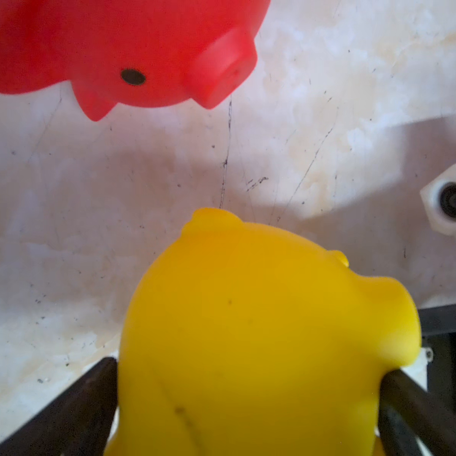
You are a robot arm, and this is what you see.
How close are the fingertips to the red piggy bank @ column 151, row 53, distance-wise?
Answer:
Close to 4 in.
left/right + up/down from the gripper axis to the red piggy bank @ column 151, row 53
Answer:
You'd move 1 in left and 4 in up.
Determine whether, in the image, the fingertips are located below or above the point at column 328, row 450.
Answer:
In the image, the fingertips are above the point at column 328, row 450.
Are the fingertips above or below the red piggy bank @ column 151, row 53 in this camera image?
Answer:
The fingertips appear below the red piggy bank @ column 151, row 53 in the camera image.
